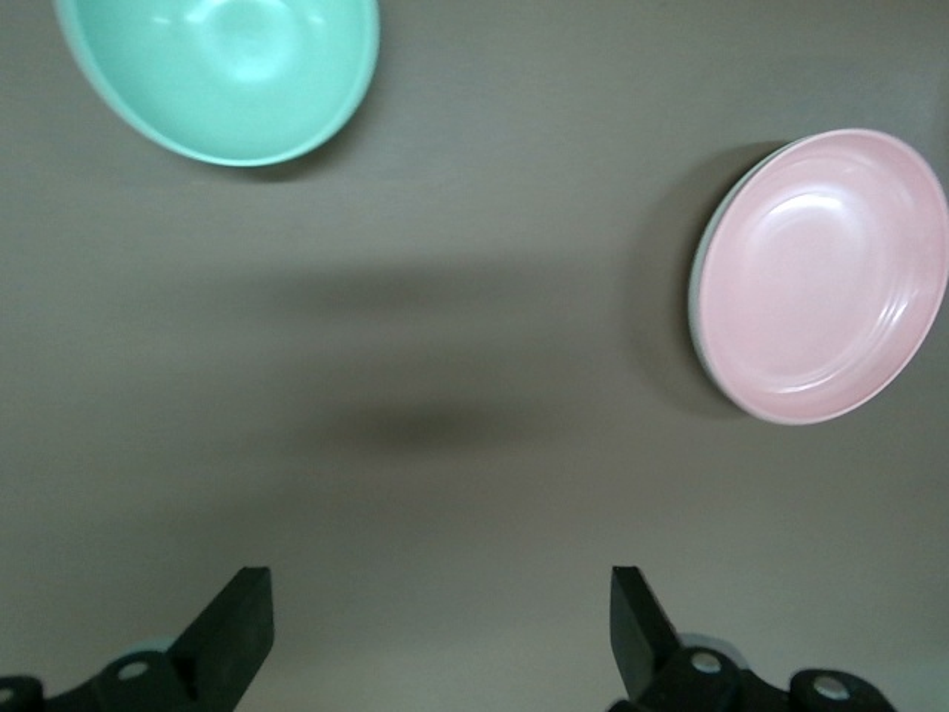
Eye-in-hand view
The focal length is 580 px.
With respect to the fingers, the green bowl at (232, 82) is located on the left.
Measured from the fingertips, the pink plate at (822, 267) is 375mm away.
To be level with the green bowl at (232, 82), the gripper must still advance 161mm.
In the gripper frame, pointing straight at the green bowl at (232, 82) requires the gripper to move up.
